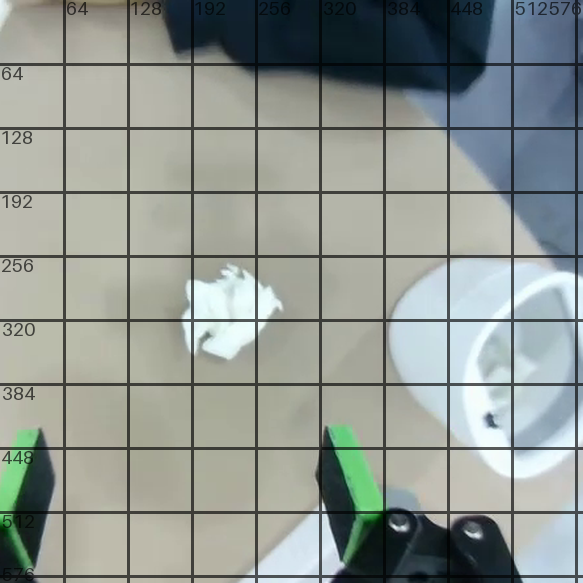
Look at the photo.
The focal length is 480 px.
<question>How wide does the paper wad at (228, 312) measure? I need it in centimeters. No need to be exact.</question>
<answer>7 cm</answer>
